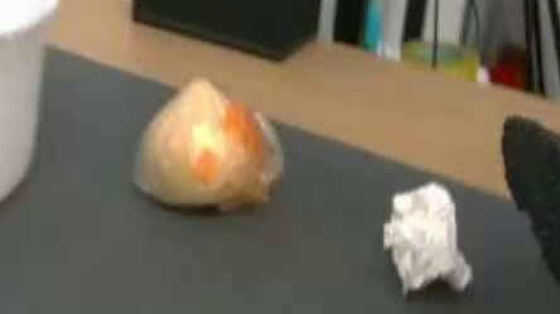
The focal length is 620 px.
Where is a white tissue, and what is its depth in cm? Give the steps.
Position in the image: (423, 228)
Edges: (390, 251), (456, 234)
Span in the image = √((456 − 390)² + (251 − 234)²) = 68 px
Real span ≈ 3.6 cm
Depth = focal length × real span ÷ span in the image = 620 × 3.6 ÷ 68 = 32.8 cm
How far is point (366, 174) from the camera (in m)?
0.465
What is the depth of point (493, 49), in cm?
273.3
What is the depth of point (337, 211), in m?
0.420
